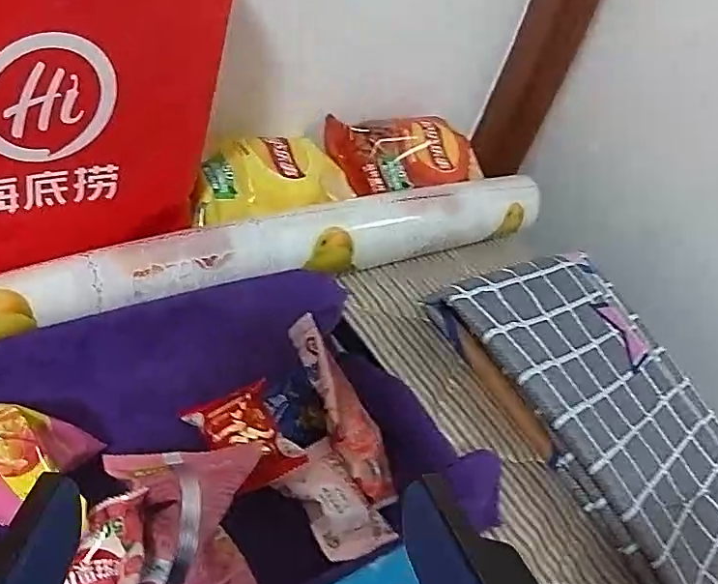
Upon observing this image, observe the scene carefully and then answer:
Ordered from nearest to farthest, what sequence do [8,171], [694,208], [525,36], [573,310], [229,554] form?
[229,554]
[8,171]
[573,310]
[694,208]
[525,36]

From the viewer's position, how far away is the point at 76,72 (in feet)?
0.928

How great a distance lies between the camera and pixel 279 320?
406 millimetres

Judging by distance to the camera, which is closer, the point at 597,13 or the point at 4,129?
the point at 4,129

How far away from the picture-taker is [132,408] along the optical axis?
334 millimetres

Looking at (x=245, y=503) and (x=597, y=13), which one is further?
(x=597, y=13)

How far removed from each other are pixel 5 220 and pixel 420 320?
13.06 inches

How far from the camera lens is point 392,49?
584 millimetres

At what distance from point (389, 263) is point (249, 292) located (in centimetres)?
16.5

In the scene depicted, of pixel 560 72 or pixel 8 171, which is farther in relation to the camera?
pixel 560 72

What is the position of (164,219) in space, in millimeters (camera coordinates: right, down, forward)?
(-136, -52, 403)

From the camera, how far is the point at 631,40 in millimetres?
605

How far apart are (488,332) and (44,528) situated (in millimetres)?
396

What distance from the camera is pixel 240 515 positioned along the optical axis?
0.305 m

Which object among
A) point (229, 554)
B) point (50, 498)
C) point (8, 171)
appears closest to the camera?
point (50, 498)

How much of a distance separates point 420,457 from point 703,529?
276mm

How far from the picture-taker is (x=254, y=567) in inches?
11.28

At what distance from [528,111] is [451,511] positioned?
2.333 ft

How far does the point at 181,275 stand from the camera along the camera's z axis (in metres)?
0.370

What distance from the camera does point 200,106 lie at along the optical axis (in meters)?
0.356

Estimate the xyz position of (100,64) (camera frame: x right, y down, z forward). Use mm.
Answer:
(-137, -129, 289)

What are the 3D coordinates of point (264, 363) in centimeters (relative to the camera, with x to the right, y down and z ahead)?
(-6.3, 4.7, 38.9)

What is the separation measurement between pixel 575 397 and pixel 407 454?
6.35 inches
